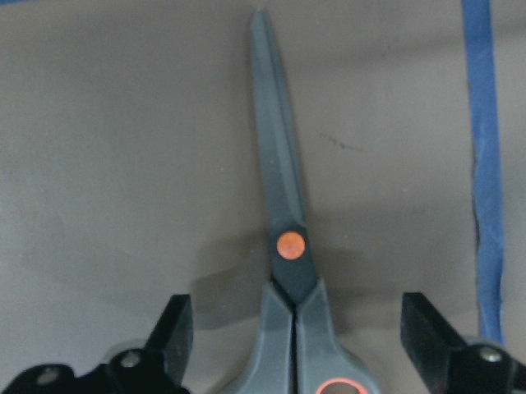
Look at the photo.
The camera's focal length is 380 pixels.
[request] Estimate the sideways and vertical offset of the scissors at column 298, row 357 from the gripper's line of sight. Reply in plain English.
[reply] It needs 0.1 cm to the right and 0.6 cm down.
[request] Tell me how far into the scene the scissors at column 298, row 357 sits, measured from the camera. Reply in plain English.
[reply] Looks like 15.3 cm.
